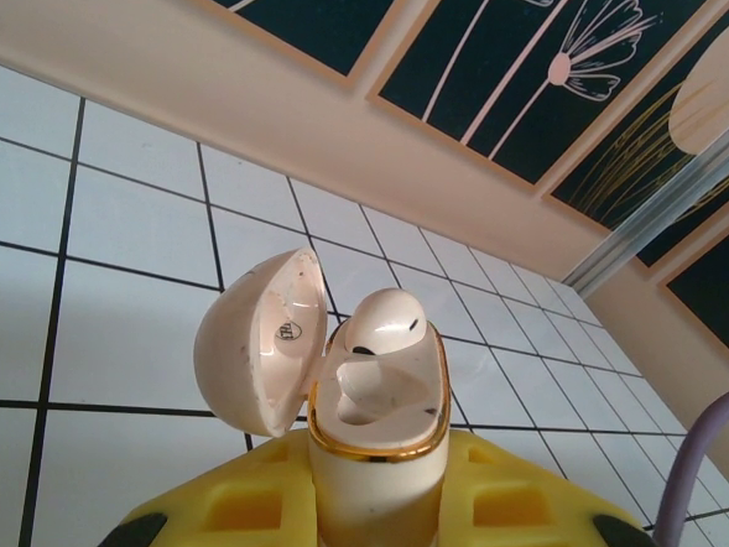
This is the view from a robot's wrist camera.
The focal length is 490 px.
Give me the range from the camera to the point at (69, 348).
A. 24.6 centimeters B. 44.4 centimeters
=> A
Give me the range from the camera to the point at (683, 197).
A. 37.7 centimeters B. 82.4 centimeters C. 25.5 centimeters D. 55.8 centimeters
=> B
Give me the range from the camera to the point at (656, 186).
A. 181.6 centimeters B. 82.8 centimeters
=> B
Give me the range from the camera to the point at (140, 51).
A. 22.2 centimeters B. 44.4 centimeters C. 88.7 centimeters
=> B
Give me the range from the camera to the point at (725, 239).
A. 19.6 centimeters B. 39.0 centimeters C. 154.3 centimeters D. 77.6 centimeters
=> D
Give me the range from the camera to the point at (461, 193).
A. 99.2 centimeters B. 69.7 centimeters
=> B
